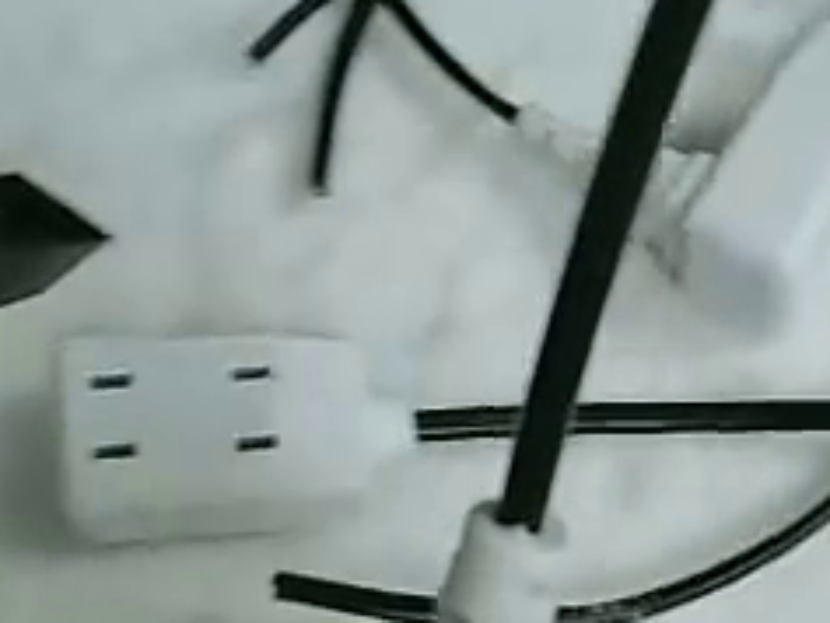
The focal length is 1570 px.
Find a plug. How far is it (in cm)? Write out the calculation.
Pixel: (194, 439)
Opposite edges: (61, 439), (411, 439)
Size in the image = 411 - 61 = 350 px
Actual size ≈ 5.6 cm
Distance = focal length * actual size / size in the image = 1570 * 5.6 / 350 = 25.1 cm
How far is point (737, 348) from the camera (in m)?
0.27
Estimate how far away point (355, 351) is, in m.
0.26
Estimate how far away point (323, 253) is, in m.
0.28
